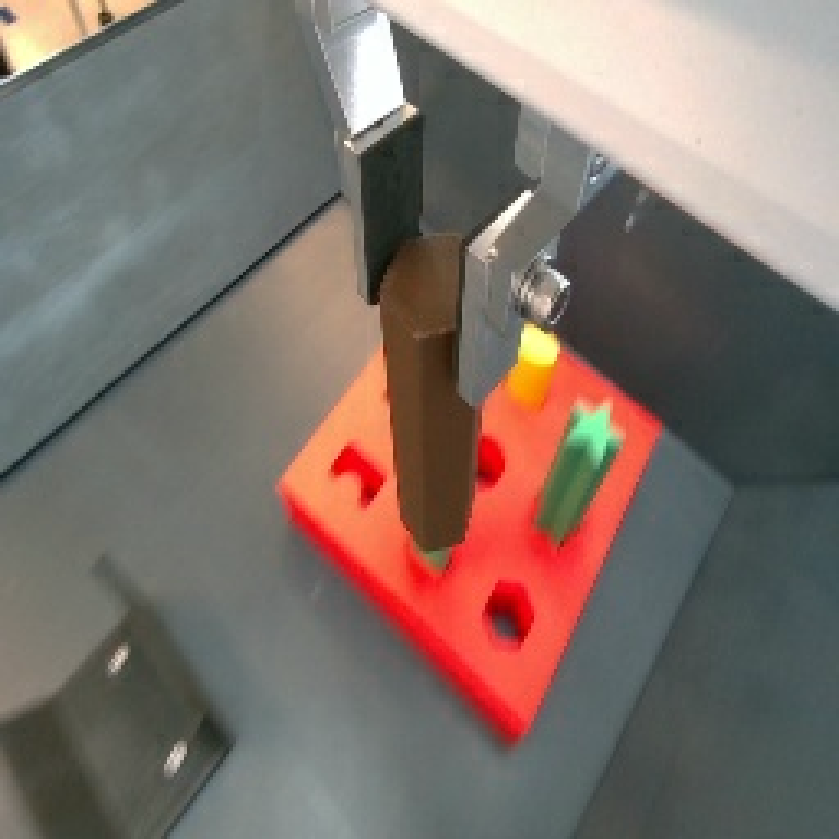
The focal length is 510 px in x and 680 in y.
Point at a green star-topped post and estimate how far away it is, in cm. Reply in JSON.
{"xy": [591, 444], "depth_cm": 31.0}
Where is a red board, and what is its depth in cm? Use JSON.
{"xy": [342, 486], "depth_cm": 40.8}
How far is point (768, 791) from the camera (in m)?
0.299
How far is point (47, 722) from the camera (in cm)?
36.5
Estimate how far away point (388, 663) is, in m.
0.401
